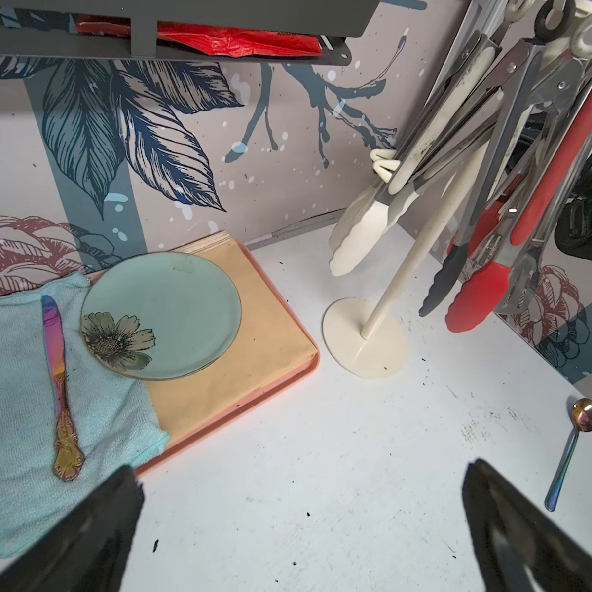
Operator: depth of the iridescent knife
(Unit: cm)
Robot: 32.9
Operator: The green plate width (cm)?
Robot: 19.7
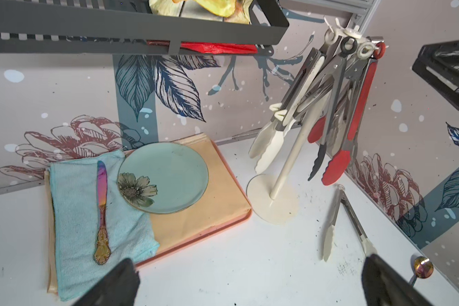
Operator: depth of the iridescent knife
(Unit: cm)
Robot: 40.2
